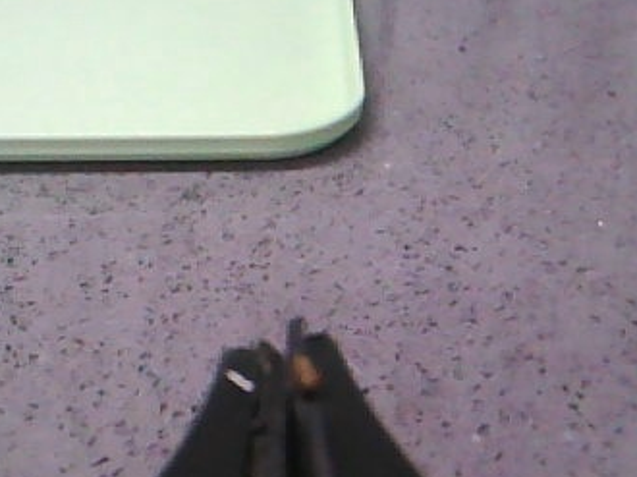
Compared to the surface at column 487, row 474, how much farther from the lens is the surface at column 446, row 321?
about 41 millimeters
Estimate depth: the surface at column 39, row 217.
about 287 millimeters
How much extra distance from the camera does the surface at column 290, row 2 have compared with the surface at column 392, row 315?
about 193 millimeters
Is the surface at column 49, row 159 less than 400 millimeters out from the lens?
yes
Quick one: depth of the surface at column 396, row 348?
about 237 millimeters
